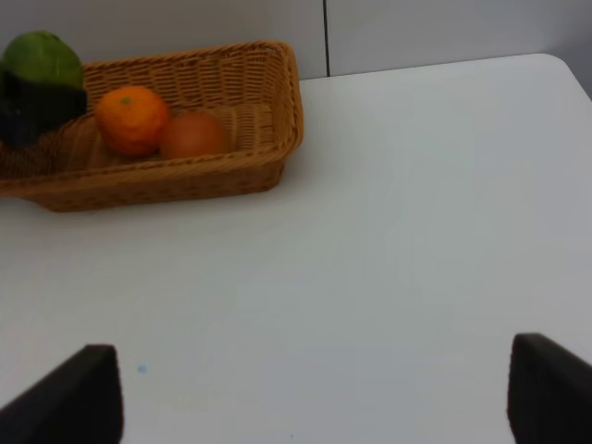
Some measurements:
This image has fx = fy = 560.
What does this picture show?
A brown woven basket holding an orange round item and a reddish-brown round item sits on a white surface, with a green item and a dark object at its left end.

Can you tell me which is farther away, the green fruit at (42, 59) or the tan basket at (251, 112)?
tan basket

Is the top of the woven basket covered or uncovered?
Uncovered

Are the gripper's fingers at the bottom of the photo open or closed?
Open, with fingers wide apart

